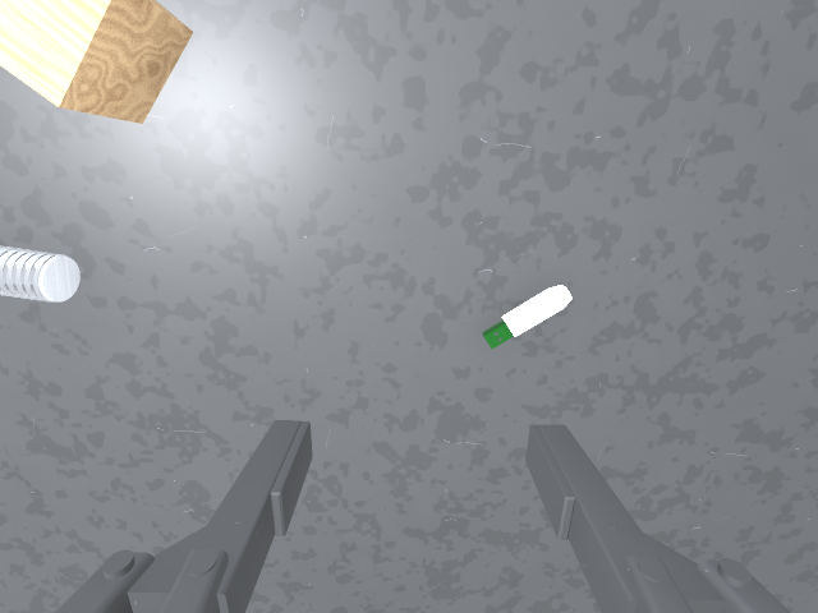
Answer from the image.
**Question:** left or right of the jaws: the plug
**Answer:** Right, I think.

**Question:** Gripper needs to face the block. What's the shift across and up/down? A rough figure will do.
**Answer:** 10cm left and 11cm up in the gripper's own frame.

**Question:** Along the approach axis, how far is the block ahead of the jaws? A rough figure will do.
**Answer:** I'd say 3cm.

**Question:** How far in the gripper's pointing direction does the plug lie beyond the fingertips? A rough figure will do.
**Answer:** Looks like 7cm.

